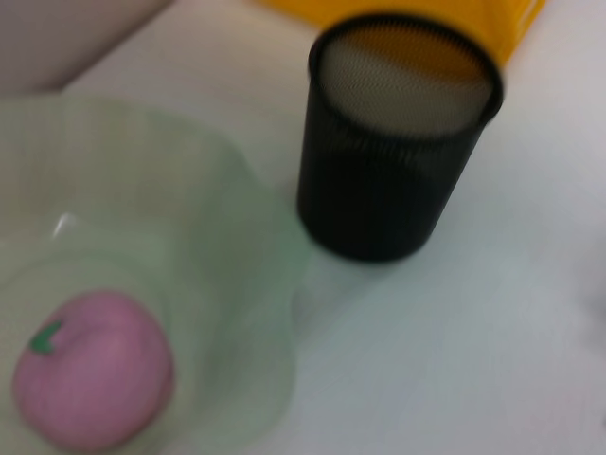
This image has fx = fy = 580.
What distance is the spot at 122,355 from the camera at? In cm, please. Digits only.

22.6

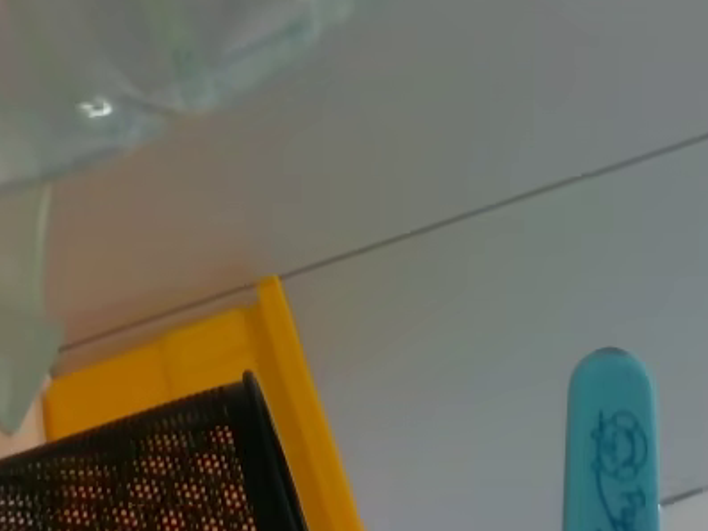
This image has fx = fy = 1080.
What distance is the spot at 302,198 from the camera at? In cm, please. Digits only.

51.4

